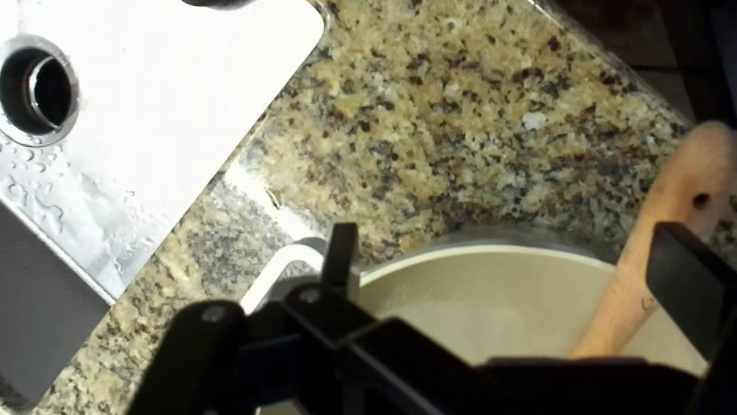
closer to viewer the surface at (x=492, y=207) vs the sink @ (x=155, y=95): the surface at (x=492, y=207)
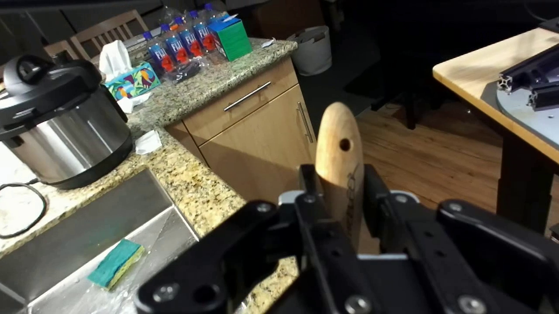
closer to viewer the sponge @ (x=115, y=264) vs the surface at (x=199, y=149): the sponge @ (x=115, y=264)
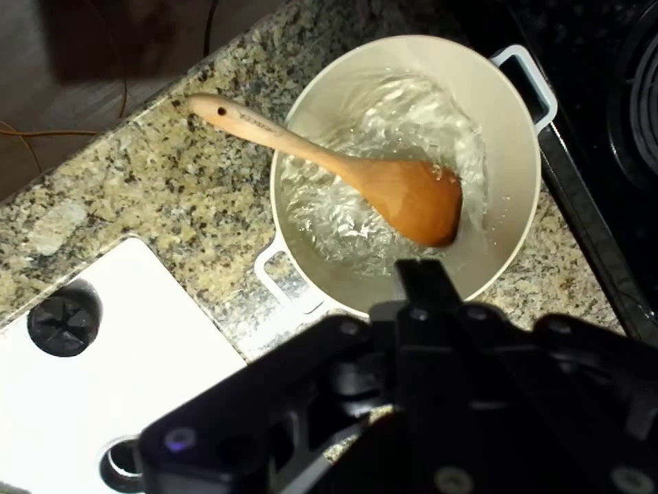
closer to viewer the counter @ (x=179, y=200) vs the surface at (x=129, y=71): the counter @ (x=179, y=200)
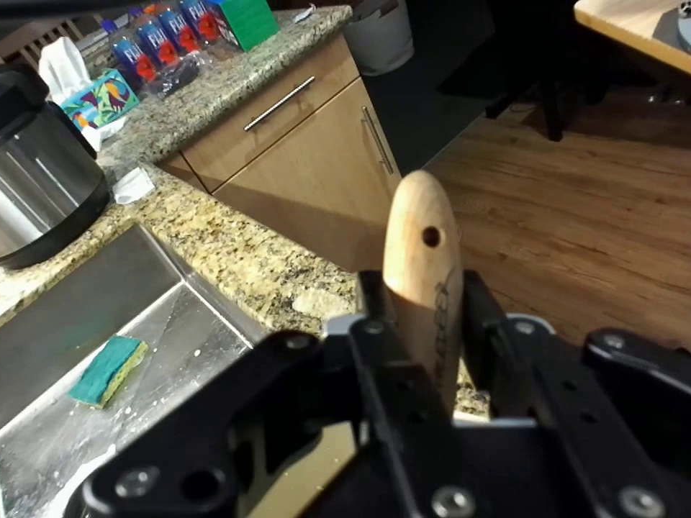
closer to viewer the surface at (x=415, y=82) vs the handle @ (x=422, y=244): the handle @ (x=422, y=244)
